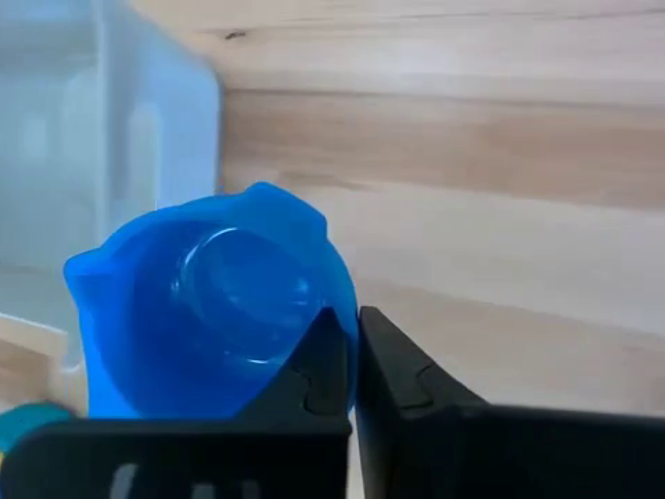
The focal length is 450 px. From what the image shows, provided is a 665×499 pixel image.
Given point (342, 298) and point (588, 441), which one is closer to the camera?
point (588, 441)

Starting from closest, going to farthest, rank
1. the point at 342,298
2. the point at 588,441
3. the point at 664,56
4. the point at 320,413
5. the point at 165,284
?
the point at 588,441 → the point at 320,413 → the point at 342,298 → the point at 165,284 → the point at 664,56

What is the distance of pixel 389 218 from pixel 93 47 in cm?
17.6

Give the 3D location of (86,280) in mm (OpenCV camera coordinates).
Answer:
(-60, 8, 105)

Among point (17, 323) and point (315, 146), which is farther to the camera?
point (17, 323)

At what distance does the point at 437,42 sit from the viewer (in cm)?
17.8

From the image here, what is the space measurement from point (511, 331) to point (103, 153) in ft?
0.535

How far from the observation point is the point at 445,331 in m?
0.194

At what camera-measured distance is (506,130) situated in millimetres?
176

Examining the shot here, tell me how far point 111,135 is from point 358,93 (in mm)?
101

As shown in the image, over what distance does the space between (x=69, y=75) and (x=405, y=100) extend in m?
0.179

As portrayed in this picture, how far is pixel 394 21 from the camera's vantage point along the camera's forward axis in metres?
0.182

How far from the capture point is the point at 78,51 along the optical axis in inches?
8.92

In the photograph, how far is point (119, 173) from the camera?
0.139 meters

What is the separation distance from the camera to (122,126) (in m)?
0.139

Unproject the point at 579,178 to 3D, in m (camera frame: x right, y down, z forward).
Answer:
(0.089, -0.026, 0.171)

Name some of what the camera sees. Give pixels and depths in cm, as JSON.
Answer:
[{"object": "blue cup", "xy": [215, 312], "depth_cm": 12.8}, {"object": "bowl", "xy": [248, 289], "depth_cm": 12.5}]

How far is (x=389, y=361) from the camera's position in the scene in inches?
3.06
